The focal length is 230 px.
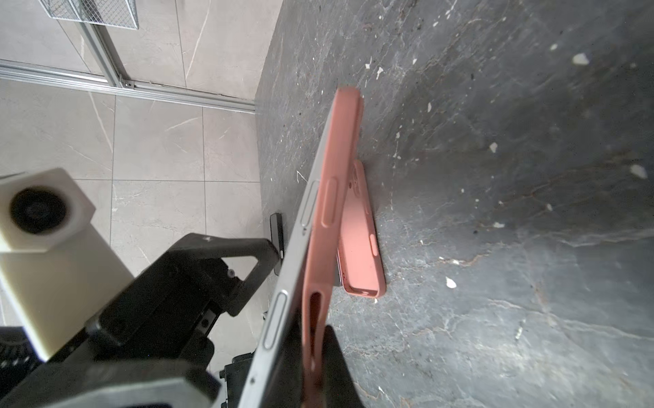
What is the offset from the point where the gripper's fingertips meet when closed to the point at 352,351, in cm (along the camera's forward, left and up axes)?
(21.0, -5.3, -13.3)

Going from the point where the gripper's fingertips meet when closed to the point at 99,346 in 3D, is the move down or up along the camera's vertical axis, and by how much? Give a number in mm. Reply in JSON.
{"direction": "down", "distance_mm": 21}

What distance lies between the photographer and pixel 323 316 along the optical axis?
0.076 meters

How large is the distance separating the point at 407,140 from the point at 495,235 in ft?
0.336

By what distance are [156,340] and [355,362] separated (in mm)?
249

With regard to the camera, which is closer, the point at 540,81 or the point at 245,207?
the point at 540,81

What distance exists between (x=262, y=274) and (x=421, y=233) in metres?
0.139

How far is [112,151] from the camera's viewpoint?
0.703 m

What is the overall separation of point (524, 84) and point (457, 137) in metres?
0.044

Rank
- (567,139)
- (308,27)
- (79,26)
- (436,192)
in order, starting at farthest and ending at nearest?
(79,26) → (308,27) → (436,192) → (567,139)

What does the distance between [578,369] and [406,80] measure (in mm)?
215

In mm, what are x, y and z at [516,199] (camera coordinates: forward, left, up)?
(139, -123, 3)

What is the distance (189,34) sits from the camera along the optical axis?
60.3 cm

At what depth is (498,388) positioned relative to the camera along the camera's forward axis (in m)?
0.150

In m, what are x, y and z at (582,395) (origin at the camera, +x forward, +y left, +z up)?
(0.117, -0.138, -0.091)

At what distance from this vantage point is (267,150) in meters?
0.680

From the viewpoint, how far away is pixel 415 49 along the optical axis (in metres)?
0.202

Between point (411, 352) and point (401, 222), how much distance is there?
11.4 cm

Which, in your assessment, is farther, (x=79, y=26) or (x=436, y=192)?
(x=79, y=26)

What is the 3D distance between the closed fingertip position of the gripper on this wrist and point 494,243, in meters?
0.135

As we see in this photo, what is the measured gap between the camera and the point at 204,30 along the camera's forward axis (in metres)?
0.598

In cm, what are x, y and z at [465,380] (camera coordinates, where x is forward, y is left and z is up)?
(17.0, -11.3, -12.3)

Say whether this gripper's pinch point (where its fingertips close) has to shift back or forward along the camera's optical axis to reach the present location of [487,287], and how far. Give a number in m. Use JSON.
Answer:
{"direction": "forward", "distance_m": 0.060}

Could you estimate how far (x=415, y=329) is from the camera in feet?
0.688

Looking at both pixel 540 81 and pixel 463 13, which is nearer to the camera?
pixel 540 81

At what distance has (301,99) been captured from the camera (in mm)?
435

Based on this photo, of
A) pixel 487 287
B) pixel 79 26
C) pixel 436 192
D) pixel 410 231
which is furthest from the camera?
pixel 79 26
